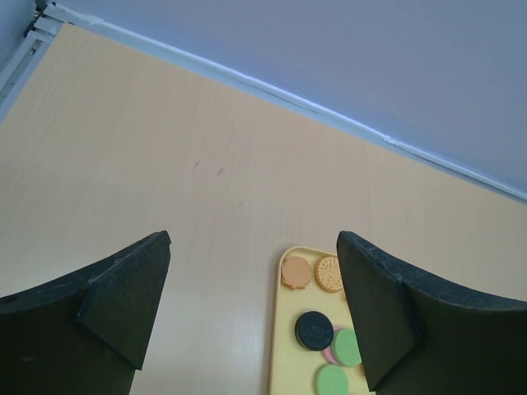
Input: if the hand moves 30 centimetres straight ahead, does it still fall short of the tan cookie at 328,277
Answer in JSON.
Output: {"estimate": false}
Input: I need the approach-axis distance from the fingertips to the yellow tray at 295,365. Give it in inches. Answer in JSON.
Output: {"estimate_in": 0.2}
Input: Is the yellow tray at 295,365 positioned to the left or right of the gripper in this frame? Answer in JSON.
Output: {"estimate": "right"}
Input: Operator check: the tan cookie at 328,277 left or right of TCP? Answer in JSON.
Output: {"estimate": "right"}
